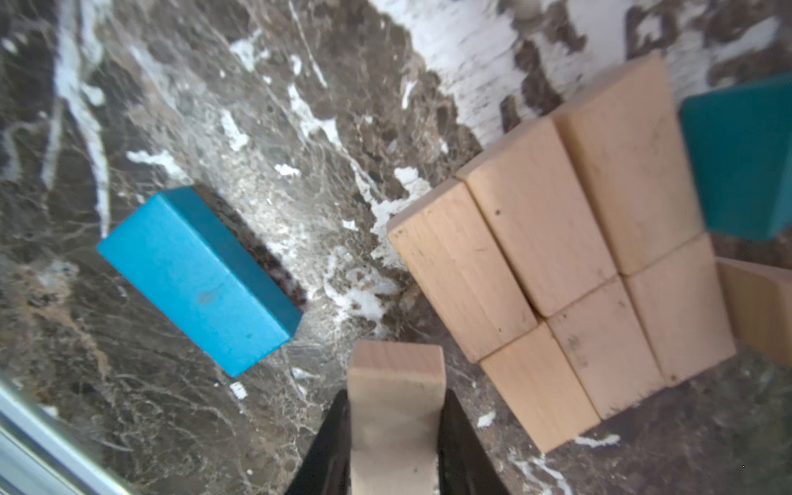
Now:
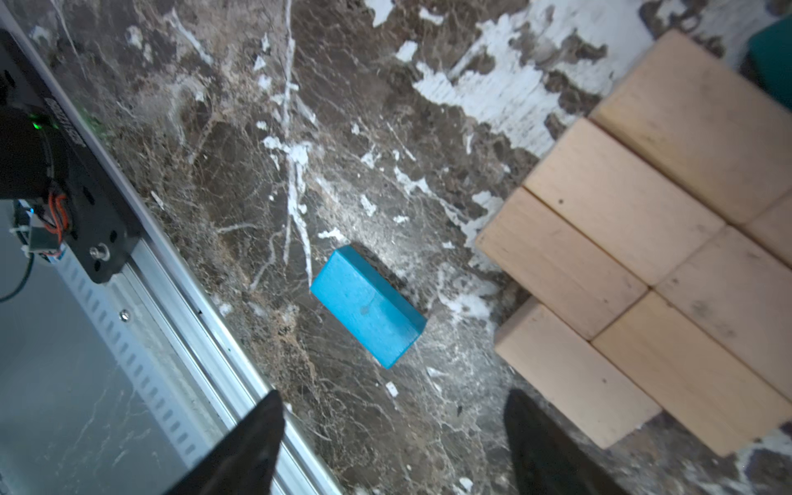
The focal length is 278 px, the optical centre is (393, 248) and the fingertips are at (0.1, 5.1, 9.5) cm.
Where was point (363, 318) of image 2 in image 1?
[202, 307]
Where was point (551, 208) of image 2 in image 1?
[485, 218]
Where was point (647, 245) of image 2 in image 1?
[556, 279]
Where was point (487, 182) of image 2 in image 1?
[418, 158]
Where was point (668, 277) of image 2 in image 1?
[561, 312]
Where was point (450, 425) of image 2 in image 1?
[310, 428]
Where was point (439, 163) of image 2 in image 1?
[361, 106]
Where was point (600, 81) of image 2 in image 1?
[567, 80]
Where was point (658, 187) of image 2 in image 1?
[585, 224]
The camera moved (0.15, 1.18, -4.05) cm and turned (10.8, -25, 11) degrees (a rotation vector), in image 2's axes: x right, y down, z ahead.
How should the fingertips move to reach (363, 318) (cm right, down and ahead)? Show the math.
Match in image 1: (202, 307)
Lens distortion: small
With the camera's turn undone = (202, 307) rotated by (-10.8, 25, -11) degrees = (357, 372)
Parallax in y = 372 - 318 = 54 px
Pixels from centre = 372 - 248 = 124 px
Depth = (focal length * move down - pixels from centre * move ahead) / parallax = (278 * 1.18 - 124 * (-4.05)) / 54 = (328.04 - (-502.2)) / 54 = 830.24 / 54 = 15.4 cm
Right of the camera ~ -1.6 cm
Down from the camera ~ 3.6 cm
Offset = (right, down, depth) - fingertips = (-1.6, 3.6, 15.4) - (0.1, 5.1, 9.5) = (-1.7, -1.5, 5.9) cm
Is that point where the fingertips would close? no
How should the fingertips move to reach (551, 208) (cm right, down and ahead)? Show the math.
Match in image 1: (485, 218)
Lens distortion: small
With the camera's turn undone = (485, 218) rotated by (-10.8, 25, -11) degrees = (647, 234)
Parallax in x = 647 - 551 = 96 px
Pixels from centre = 647 - 393 = 254 px
Depth = (focal length * move right - pixels from centre * move ahead) / parallax = (278 * 0.15 - 254 * (-4.05)) / 96 = (41.7 - (-1028.7)) / 96 = 1070.4 / 96 = 11.2 cm
Right of the camera = (x - centre x) * depth / focal length = (551 - 393) * 11.2 / 278 = 6.4 cm
Down from the camera = (y - centre y) * depth / focal length = (208 - 248) * 11.2 / 278 = -1.6 cm
Offset = (right, down, depth) - fingertips = (6.4, -1.6, 11.2) - (0.1, 5.1, 9.5) = (6.3, -6.7, 1.7) cm
Is that point where the fingertips would close? no
